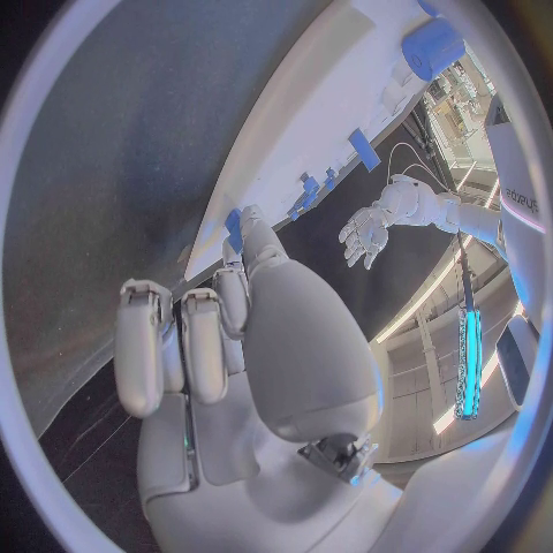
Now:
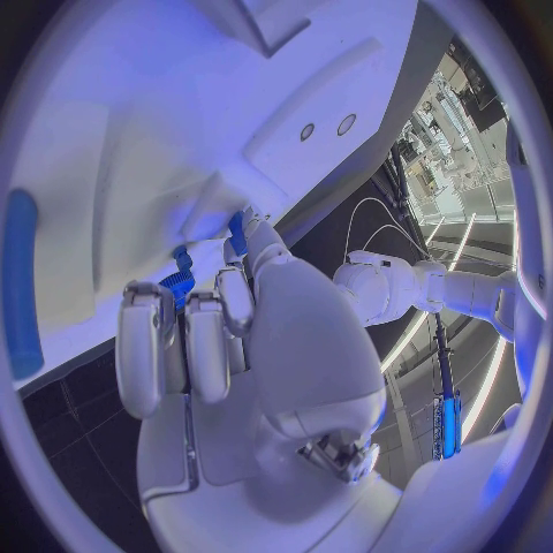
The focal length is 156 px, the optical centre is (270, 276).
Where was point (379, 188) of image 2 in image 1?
[409, 131]
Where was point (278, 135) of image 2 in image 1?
[375, 122]
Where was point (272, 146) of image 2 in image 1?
[372, 126]
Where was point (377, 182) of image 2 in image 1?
[407, 126]
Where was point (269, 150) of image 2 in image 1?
[371, 127]
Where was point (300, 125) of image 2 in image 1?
[382, 118]
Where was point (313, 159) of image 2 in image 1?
[379, 126]
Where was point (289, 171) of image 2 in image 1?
[370, 132]
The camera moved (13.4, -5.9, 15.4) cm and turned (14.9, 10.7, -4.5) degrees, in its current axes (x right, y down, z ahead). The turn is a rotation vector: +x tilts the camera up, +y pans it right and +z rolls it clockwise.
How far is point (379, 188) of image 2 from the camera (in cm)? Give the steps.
Same point in image 1: (409, 131)
Lens distortion: too large to triangulate
Depth ≈ 52.9 cm
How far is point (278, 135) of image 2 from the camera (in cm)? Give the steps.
Same point in image 1: (375, 122)
Lens distortion: too large to triangulate
Depth ≈ 7.9 cm
